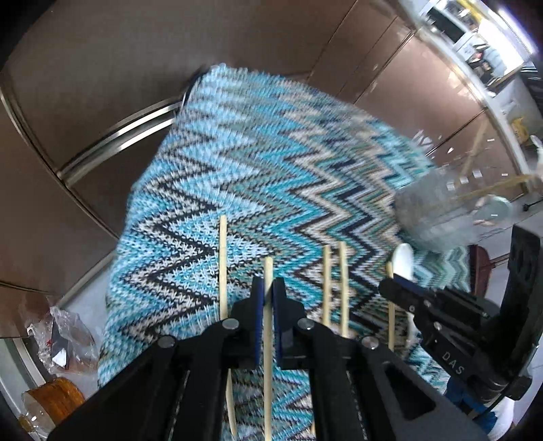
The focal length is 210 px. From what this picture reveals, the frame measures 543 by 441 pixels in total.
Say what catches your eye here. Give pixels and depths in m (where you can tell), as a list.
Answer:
- pale wooden chopstick (267,271)
- loose chopstick (222,264): 0.155 m
- orange roll (58,393)
- zigzag knit cloth (271,176): 0.198 m
- crumpled plastic bag (64,339)

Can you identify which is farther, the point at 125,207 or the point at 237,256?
the point at 125,207

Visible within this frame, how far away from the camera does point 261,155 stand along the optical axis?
0.203 m

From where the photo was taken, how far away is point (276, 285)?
4.66 inches

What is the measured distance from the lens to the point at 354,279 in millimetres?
191

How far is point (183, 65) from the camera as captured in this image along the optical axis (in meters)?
0.197

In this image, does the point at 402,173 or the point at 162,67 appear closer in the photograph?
the point at 162,67

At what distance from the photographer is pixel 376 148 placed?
276 mm

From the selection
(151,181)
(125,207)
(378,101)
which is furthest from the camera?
(378,101)

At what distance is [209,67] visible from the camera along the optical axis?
228mm

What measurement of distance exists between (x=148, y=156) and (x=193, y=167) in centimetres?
18.3

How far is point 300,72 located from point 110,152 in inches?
16.93

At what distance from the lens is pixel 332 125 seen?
0.259 m

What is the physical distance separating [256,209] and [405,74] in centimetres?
100.3

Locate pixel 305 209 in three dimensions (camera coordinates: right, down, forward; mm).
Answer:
(36, -18, 198)

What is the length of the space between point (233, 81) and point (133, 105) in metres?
0.141

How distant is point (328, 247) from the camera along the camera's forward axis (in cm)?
19.0

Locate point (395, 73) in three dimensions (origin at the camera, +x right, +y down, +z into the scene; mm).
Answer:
(581, -709, 613)
